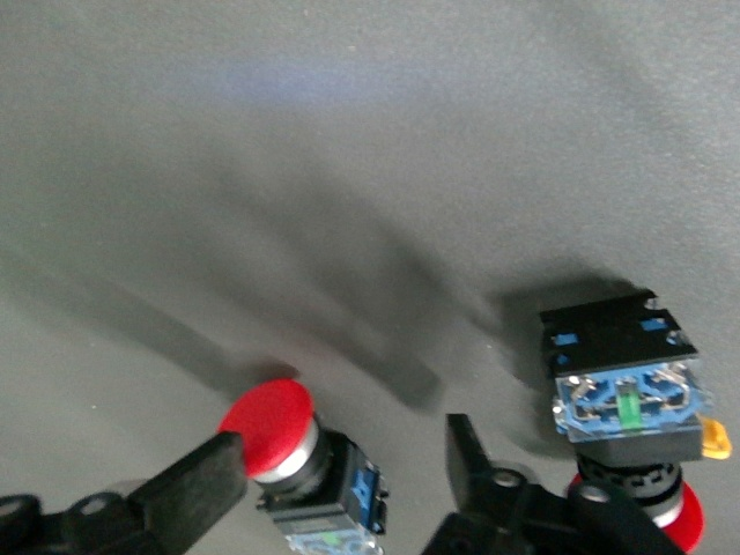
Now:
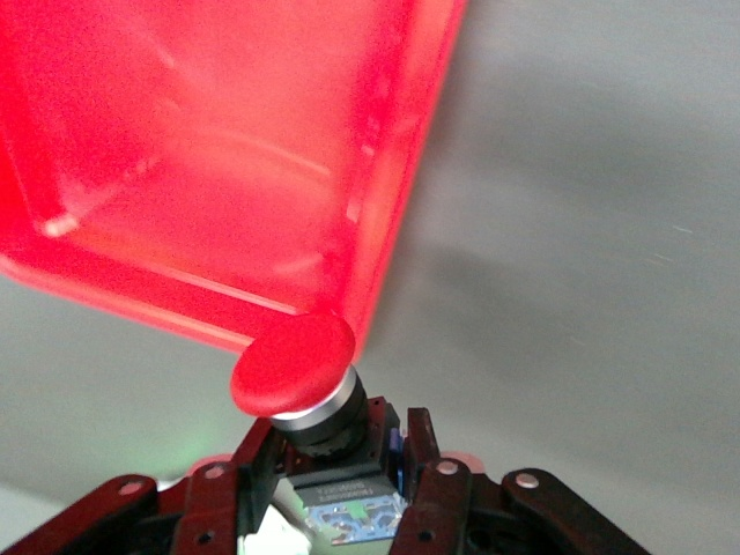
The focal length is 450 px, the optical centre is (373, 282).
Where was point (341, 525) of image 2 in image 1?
moved
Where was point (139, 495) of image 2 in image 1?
on the gripper
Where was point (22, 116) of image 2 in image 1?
out of view
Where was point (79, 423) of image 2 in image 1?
out of view
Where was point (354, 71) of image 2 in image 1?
out of view
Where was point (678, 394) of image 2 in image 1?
[23, 324]
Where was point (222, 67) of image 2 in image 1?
out of view
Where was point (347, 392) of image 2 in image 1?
moved
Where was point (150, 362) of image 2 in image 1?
out of view
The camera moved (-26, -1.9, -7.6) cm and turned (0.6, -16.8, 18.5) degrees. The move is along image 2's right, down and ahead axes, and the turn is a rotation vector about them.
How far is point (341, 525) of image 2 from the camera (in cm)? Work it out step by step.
In image 1: it moved, so can't triangulate
Depth ≈ 14.3 cm
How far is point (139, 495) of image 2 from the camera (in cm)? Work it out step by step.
In image 1: it moves with the camera, so can't triangulate
Depth ≈ 10.5 cm
